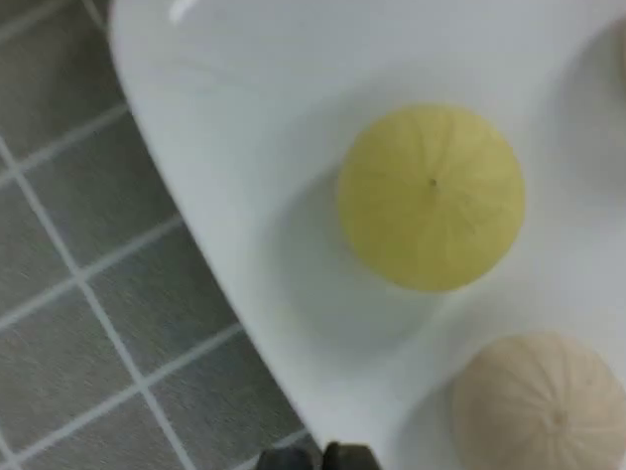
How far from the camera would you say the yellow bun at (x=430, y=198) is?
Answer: The yellow bun at (x=430, y=198) sits about 25.5cm away.
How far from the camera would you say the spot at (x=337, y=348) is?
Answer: The spot at (x=337, y=348) sits about 28.8cm away.
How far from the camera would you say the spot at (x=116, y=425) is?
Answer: The spot at (x=116, y=425) sits about 29.2cm away.
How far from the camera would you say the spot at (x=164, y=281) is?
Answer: The spot at (x=164, y=281) sits about 29.7cm away.
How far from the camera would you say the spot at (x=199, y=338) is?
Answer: The spot at (x=199, y=338) sits about 29.6cm away.
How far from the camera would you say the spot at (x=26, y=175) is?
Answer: The spot at (x=26, y=175) sits about 29.6cm away.
